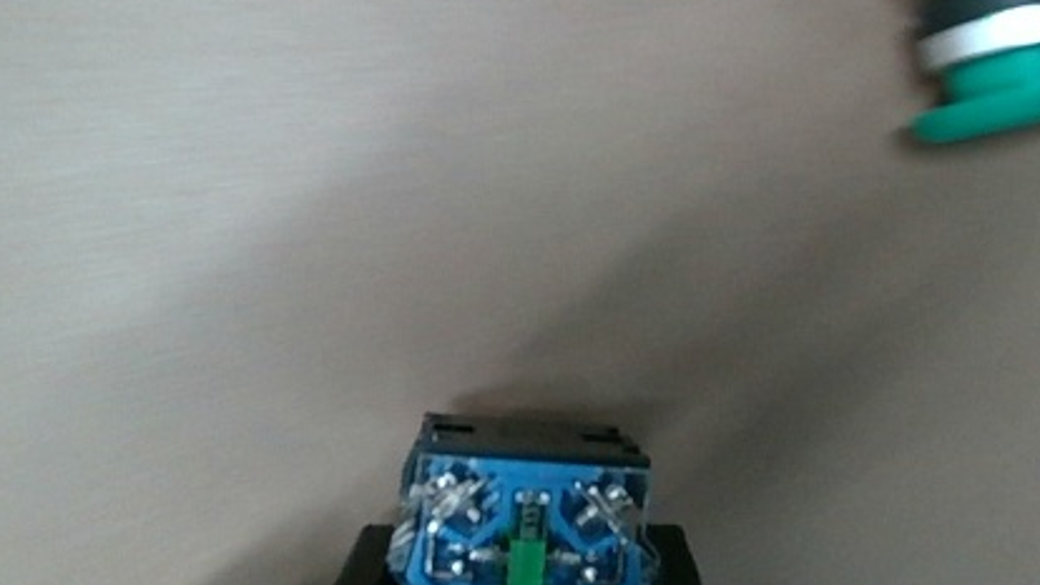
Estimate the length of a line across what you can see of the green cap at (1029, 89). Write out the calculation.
Actual span ~ 1.3 cm
Edges: (1020, 47), (1037, 121)
Span in pixels = sqrt((1037 - 1020)**2 + (121 - 47)**2) = 76 px
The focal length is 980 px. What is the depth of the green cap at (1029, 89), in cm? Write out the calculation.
Depth = focal length * actual span / span in pixels = 980 * 1.3 / 76 = 16.8 cm
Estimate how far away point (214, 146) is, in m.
0.163
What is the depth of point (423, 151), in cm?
16.9
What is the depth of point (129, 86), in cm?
16.1
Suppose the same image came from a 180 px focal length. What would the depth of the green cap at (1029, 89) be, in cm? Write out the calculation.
Depth = focal length * actual span / span in pixels = 180 * 1.3 / 76 = 3.1 cm
